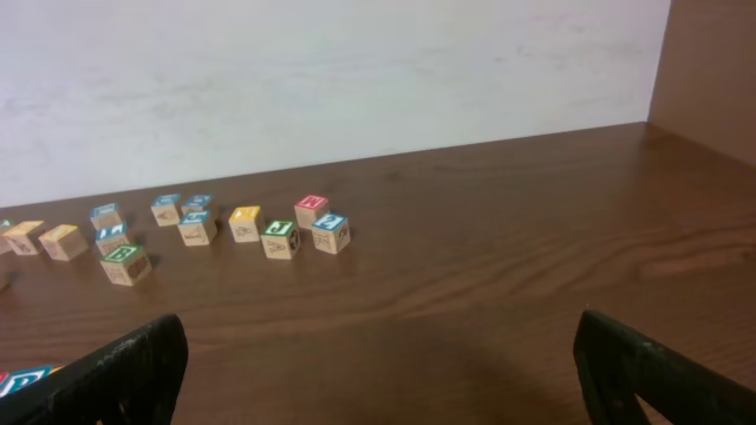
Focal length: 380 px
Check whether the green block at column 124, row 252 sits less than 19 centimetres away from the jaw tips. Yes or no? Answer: No
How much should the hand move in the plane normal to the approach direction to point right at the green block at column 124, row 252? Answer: Left: 26.2 centimetres, down: 13.3 centimetres
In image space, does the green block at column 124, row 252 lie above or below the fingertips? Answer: Above
